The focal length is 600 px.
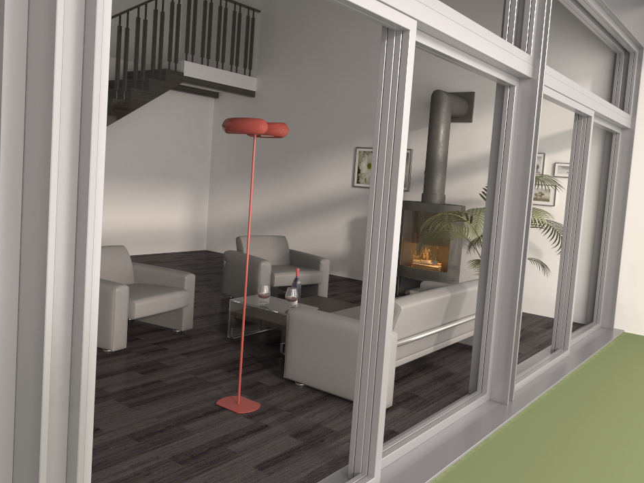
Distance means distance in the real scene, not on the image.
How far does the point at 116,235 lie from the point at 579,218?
679 cm

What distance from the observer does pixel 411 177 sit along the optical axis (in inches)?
323

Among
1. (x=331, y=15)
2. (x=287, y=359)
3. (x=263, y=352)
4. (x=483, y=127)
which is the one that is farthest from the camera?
(x=331, y=15)

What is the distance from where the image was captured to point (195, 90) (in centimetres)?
1005

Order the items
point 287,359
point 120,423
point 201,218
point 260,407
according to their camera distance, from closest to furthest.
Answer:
point 120,423 < point 260,407 < point 287,359 < point 201,218

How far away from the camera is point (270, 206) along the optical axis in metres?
9.82

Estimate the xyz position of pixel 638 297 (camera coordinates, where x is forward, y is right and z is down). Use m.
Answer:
(6.56, 3.46, 0.61)

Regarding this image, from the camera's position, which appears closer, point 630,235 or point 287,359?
point 287,359

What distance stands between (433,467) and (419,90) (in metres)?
5.91

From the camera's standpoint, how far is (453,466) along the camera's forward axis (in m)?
3.24

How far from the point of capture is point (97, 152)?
155 centimetres

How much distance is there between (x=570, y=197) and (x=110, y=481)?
4334 mm

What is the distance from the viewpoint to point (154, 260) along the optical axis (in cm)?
929

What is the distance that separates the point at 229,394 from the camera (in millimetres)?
4025

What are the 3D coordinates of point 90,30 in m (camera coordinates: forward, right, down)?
(1.46, -0.57, -0.51)

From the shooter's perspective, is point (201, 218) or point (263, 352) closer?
point (263, 352)

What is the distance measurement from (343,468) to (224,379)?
1.47 m

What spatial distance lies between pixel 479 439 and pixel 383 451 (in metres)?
0.70

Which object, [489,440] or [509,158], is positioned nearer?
[489,440]

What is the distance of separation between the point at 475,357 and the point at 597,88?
4065 millimetres

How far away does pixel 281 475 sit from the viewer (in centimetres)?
302

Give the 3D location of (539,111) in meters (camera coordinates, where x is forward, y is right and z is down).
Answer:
(4.00, 1.46, -0.87)

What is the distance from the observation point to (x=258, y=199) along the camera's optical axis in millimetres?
9976
